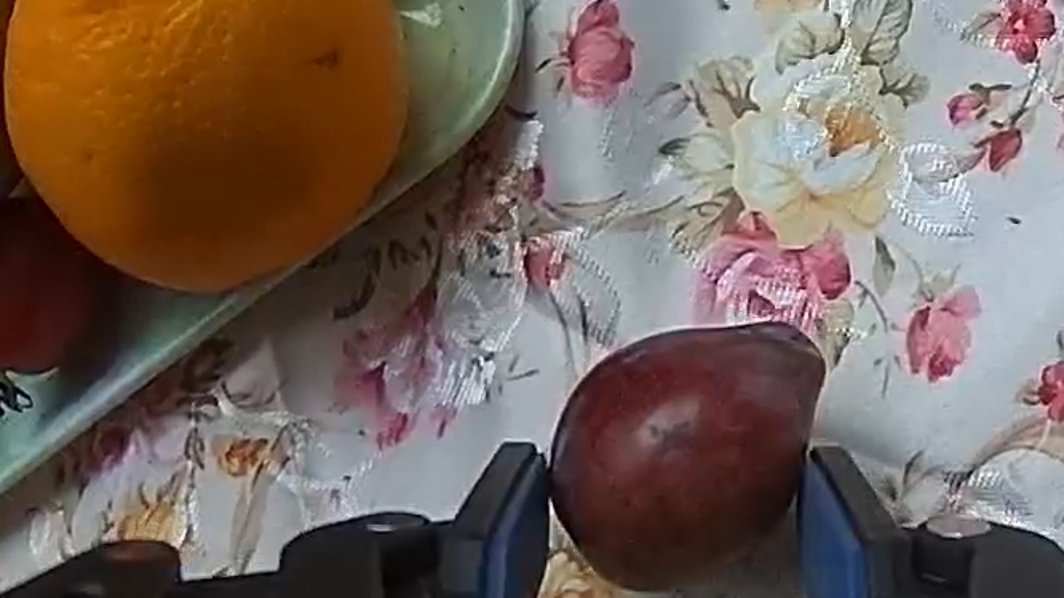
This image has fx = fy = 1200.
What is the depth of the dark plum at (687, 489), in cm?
14.2
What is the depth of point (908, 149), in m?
0.194
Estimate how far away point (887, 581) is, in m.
0.099
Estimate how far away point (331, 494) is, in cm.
19.8
